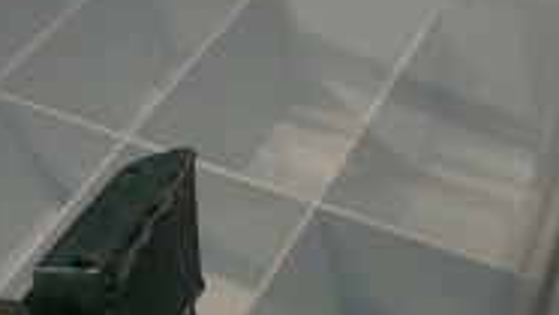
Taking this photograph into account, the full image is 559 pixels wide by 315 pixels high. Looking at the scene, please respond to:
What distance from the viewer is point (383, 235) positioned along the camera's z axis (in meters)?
0.15

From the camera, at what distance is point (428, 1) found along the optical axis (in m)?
0.19

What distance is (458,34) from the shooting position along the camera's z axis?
0.19m

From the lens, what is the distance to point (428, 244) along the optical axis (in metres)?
0.15

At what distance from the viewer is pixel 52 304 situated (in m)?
0.07

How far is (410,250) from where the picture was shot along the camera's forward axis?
0.492ft

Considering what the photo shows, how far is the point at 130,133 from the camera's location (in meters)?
0.19

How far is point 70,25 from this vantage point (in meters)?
0.24

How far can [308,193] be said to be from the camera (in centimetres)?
16.0
